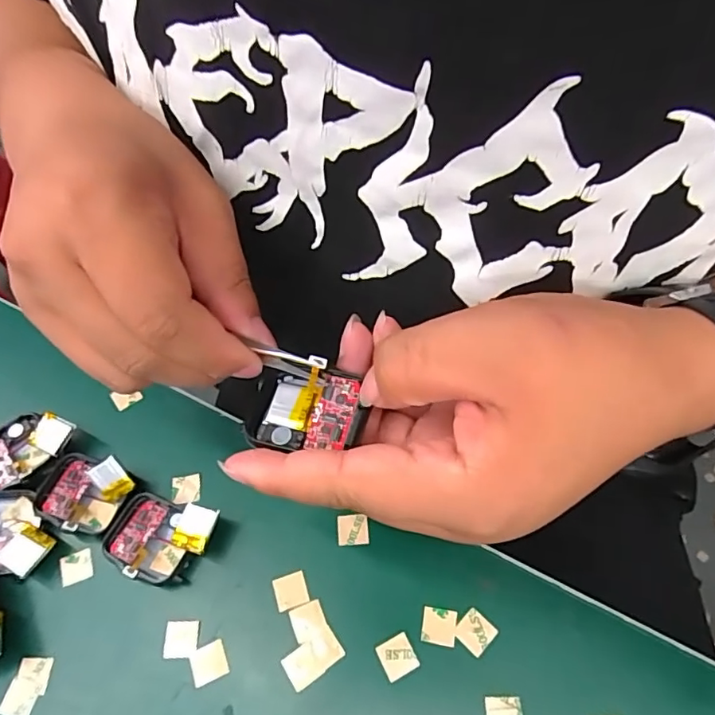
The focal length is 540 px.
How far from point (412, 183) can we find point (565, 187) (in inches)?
2.14

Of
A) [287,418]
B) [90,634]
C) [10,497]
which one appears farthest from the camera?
[10,497]

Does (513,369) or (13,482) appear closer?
(513,369)

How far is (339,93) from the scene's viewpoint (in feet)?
0.624

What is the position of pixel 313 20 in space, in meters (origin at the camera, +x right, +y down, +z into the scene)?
(-0.014, -0.109, 0.178)

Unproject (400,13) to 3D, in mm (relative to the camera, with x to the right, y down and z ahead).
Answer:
(13, -105, 168)

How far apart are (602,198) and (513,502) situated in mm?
106

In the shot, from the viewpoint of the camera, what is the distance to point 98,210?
0.539 ft

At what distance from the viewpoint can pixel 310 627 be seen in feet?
0.814

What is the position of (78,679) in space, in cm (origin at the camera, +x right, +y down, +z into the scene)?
(-12.9, 15.0, 24.5)

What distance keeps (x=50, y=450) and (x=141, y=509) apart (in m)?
0.062

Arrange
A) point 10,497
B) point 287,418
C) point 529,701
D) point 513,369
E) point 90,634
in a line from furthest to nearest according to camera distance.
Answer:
point 10,497 → point 90,634 → point 529,701 → point 287,418 → point 513,369

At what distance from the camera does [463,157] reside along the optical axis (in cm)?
18.8

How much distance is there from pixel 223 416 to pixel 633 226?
0.759ft

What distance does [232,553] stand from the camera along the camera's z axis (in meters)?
0.273

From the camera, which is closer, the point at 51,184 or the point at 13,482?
the point at 51,184

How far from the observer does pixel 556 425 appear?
155mm

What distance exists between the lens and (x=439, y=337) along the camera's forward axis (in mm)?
160

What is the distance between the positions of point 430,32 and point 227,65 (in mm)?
79

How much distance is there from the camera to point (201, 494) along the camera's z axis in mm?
287

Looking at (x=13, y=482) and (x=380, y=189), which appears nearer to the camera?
(x=380, y=189)

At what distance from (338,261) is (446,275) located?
5.3 centimetres

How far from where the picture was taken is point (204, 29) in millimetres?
197
